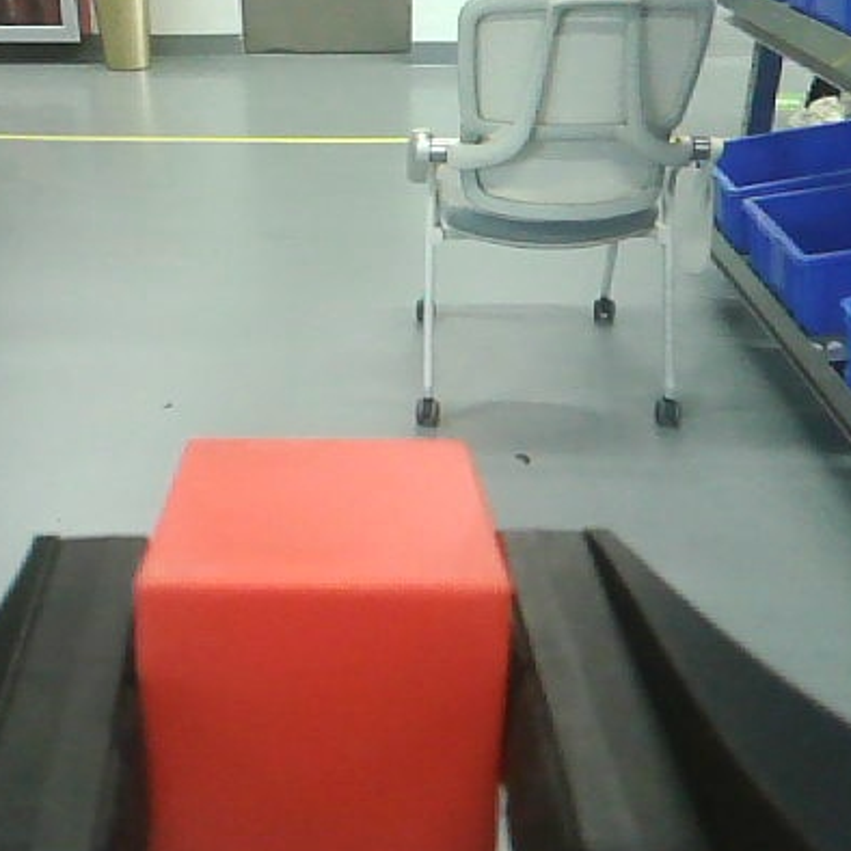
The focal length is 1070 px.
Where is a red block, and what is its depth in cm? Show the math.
Position in the image: (327, 590)
Opposite edges: (139, 655), (506, 655)
Span in the image = 506 - 139 = 367 px
Physical span ≈ 3.1 cm
Depth = focal length · physical span / span in the image = 1070 · 3.1 / 367 = 9.0 cm
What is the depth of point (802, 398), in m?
2.165
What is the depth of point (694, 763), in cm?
7.9
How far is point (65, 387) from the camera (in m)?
2.309
